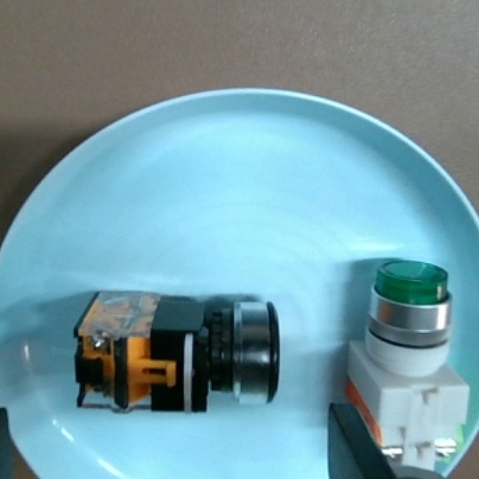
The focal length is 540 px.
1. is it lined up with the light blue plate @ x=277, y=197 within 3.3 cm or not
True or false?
False
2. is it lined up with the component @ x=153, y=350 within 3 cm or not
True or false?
True
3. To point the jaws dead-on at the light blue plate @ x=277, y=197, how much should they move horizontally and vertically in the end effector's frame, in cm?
right: 3.6 and up: 6.5
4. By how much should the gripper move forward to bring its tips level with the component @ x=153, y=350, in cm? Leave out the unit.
1.0
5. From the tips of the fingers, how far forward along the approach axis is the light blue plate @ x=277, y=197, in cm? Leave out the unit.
3.5
